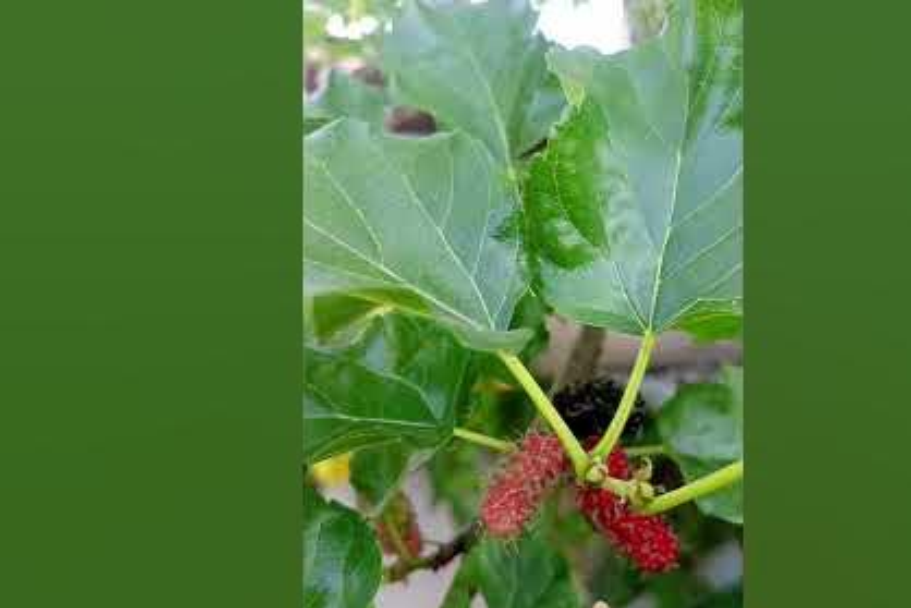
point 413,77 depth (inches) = 13.3
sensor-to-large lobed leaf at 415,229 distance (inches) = 11.6
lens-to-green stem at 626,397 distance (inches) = 12.5
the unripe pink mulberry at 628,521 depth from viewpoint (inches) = 12.5
